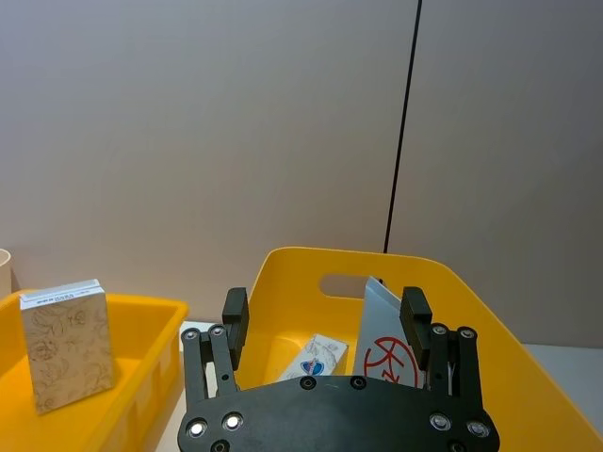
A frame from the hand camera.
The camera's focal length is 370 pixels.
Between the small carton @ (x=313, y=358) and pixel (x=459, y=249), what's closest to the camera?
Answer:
the small carton @ (x=313, y=358)
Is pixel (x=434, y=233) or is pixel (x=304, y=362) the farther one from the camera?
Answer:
pixel (x=434, y=233)
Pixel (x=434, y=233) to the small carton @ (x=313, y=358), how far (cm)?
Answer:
20.5 centimeters
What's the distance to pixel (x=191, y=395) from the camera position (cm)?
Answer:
12.5 centimeters
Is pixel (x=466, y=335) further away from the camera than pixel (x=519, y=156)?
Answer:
no
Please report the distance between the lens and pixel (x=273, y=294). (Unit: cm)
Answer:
41.8 centimeters
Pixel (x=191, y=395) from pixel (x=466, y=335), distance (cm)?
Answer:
10.7 centimeters
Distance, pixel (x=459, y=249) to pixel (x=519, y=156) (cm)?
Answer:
12.5 centimeters
